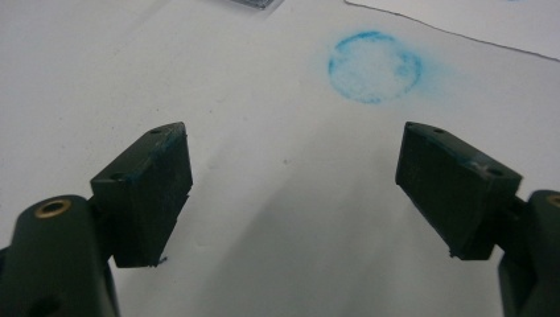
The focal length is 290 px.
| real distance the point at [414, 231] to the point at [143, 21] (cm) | 22.1 |
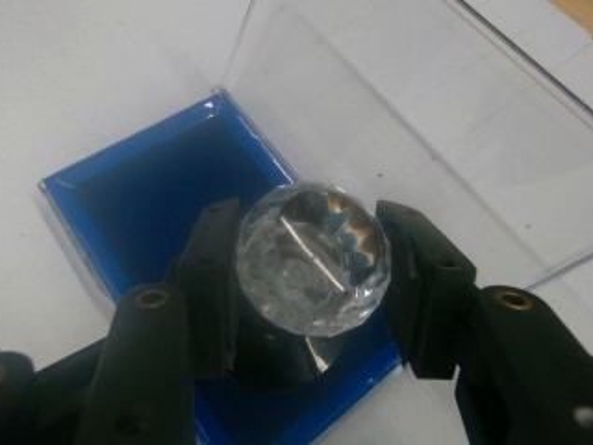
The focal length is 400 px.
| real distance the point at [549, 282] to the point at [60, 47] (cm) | 25.8 |
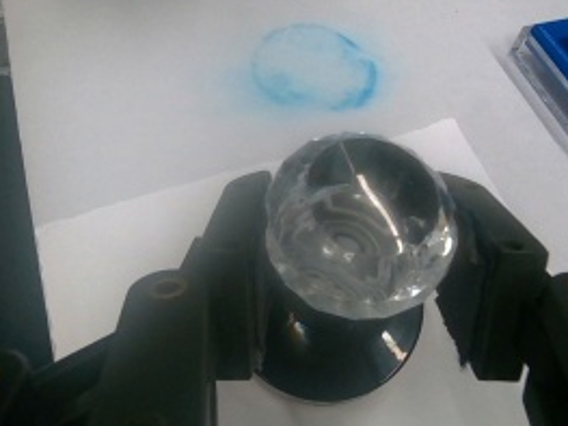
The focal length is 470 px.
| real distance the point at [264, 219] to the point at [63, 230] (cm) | 8.9 |
